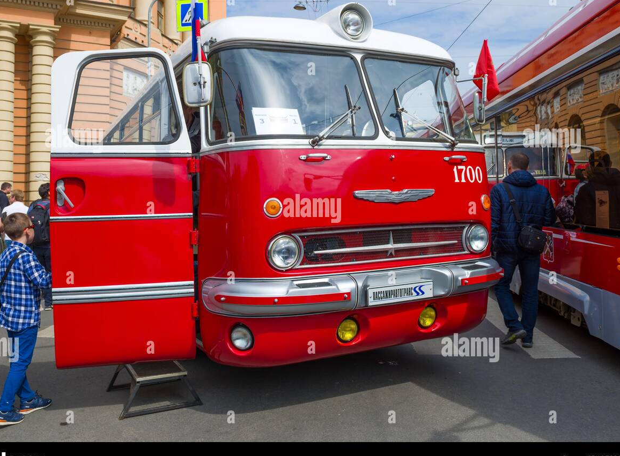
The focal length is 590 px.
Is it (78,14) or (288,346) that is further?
(78,14)

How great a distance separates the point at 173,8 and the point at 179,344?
83.9 feet

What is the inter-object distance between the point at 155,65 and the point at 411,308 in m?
2.72

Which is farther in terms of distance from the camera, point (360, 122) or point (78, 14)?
point (78, 14)

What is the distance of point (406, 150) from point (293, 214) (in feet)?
3.57

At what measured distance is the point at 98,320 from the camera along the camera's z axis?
13.6ft

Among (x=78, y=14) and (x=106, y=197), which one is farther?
(x=78, y=14)

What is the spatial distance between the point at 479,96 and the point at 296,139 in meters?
2.21

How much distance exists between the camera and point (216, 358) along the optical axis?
4.22m

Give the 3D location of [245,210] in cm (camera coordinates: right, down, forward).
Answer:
(-44, -12, 397)

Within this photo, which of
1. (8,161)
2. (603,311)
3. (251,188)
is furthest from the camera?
(8,161)

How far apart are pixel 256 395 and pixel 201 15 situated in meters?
2.98

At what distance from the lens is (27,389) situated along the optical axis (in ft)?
15.0

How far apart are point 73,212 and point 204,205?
90cm

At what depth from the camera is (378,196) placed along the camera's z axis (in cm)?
430

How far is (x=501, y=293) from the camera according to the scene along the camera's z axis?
6088 mm

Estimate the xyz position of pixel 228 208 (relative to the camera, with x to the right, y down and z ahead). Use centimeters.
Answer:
(-57, -13, 406)

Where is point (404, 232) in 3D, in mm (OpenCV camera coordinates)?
(728, 33, 4528)

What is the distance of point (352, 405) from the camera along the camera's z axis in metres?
4.50

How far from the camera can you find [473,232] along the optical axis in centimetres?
489

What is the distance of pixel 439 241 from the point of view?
4687mm

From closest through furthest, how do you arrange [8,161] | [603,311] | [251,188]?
[251,188]
[603,311]
[8,161]

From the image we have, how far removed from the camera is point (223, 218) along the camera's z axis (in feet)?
13.5
